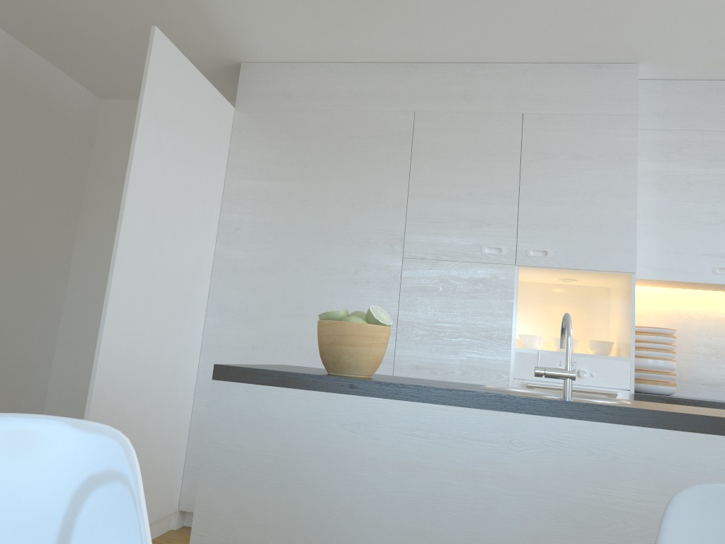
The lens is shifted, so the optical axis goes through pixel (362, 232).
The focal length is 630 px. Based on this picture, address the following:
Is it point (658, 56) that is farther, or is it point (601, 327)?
point (601, 327)

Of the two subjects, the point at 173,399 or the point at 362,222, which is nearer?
the point at 173,399

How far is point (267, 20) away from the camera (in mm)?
3343

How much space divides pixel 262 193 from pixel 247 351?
2.98 feet

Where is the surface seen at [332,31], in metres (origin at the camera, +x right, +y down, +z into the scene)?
(-0.16, -1.09, 3.39)

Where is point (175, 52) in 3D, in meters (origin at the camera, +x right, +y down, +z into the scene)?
(-0.92, -0.88, 3.07)

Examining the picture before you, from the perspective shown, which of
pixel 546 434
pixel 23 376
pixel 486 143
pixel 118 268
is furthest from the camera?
pixel 23 376

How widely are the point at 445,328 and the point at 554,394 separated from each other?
137cm

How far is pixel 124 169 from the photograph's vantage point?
4.56 m

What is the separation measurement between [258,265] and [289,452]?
2099 mm

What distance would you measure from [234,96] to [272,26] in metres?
1.11

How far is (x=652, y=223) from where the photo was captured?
3419mm

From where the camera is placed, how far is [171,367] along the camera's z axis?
321cm

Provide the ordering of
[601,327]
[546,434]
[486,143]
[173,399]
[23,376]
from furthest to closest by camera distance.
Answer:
[23,376]
[601,327]
[486,143]
[173,399]
[546,434]

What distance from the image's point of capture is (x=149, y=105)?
2871 millimetres

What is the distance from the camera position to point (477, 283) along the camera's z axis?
10.9 ft

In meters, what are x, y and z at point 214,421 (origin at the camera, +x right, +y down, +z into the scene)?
(-0.38, 0.48, 1.60)

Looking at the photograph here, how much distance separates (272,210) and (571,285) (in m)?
1.85

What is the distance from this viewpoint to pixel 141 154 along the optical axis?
283cm

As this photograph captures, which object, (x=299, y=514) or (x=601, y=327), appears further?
(x=601, y=327)

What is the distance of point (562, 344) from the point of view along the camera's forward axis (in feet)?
5.46

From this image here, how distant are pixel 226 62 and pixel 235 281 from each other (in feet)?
4.52

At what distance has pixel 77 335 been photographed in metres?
4.36
